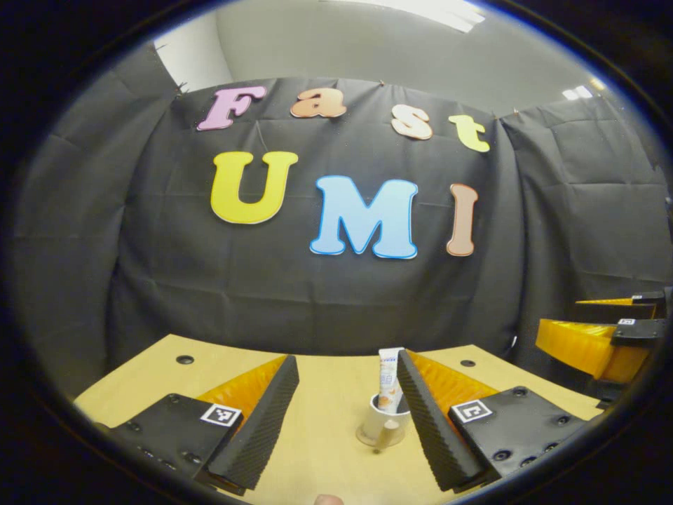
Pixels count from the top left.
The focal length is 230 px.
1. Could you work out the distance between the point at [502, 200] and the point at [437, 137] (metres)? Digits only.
0.415
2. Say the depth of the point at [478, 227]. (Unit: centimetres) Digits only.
76.4
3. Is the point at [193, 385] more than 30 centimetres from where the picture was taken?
Yes.
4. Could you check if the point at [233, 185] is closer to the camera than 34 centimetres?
No.
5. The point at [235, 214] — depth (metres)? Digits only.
0.675
